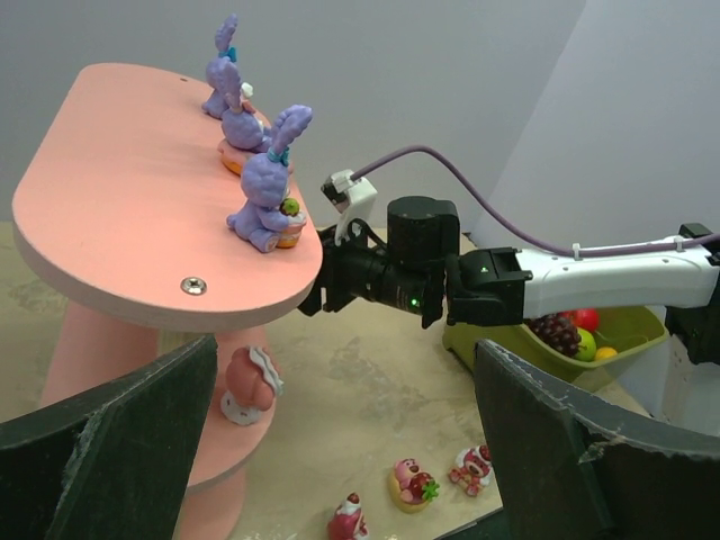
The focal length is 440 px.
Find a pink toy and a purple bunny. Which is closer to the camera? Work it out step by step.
Pink toy: pixel (253, 381), depth ≈ 33.8 cm
Purple bunny: pixel (259, 224), depth ≈ 27.5 cm
Depths: 27.5 < 33.8
Closer to the camera: purple bunny
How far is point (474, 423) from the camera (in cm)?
70.7
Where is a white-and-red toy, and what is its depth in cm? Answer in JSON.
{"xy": [470, 473], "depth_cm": 59.0}
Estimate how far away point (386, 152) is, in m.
1.015
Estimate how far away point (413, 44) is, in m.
0.878
